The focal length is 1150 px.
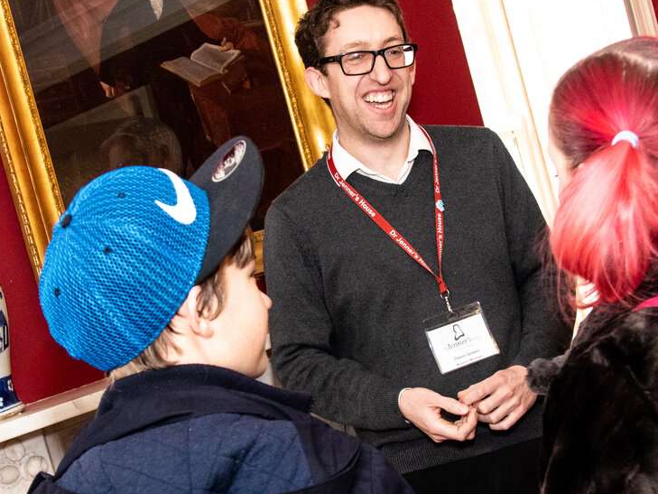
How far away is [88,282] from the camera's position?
137cm

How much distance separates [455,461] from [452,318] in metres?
0.33

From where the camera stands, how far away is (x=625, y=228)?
4.86 feet

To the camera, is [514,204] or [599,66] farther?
[514,204]

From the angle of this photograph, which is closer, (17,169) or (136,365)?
(136,365)

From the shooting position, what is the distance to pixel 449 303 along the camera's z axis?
268 centimetres

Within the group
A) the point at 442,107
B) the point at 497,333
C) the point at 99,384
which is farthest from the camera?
the point at 442,107

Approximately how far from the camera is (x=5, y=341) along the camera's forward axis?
9.91ft

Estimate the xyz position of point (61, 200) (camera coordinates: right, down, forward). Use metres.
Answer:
(-0.77, -0.13, 3.29)

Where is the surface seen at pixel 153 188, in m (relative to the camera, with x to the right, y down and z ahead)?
(-0.22, -0.07, 1.41)

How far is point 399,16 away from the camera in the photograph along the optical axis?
291cm

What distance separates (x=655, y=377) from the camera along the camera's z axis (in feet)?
4.55

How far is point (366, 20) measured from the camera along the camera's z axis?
9.32ft

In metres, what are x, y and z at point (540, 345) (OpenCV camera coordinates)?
(0.49, 0.23, 2.68)

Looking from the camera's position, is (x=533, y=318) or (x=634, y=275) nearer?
(x=634, y=275)

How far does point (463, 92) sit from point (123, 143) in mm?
1490

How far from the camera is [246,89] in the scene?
12.3 feet

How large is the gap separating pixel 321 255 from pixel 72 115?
3.52 feet

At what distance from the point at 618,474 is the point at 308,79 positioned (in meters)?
1.76

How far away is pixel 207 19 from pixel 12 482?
1.59 metres

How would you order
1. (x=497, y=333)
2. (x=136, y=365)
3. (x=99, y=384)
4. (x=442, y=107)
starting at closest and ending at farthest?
(x=136, y=365) → (x=497, y=333) → (x=99, y=384) → (x=442, y=107)

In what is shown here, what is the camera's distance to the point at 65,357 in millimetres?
3436

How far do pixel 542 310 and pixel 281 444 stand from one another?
5.13 ft
